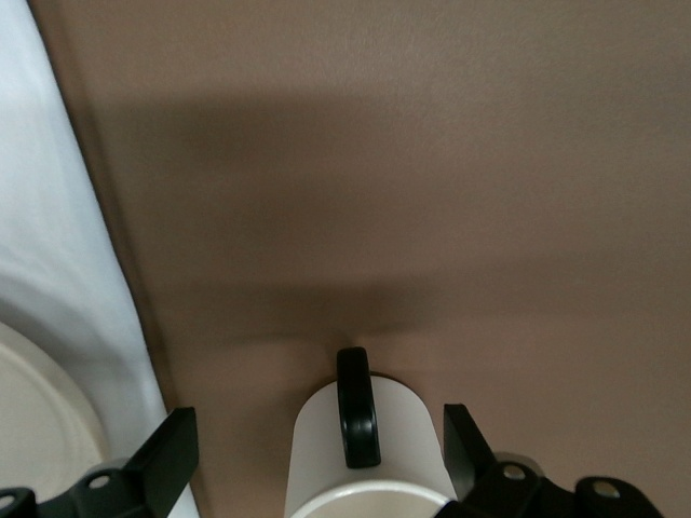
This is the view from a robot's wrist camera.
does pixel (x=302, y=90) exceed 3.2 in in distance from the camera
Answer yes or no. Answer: yes
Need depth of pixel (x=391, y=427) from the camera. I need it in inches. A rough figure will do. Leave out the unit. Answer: 8
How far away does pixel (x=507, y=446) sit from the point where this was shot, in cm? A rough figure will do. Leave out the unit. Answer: 28
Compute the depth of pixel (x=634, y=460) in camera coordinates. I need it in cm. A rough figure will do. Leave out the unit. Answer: 29
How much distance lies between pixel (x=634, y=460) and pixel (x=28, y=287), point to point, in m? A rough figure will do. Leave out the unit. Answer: 0.40
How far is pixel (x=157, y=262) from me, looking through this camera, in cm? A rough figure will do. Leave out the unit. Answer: 23
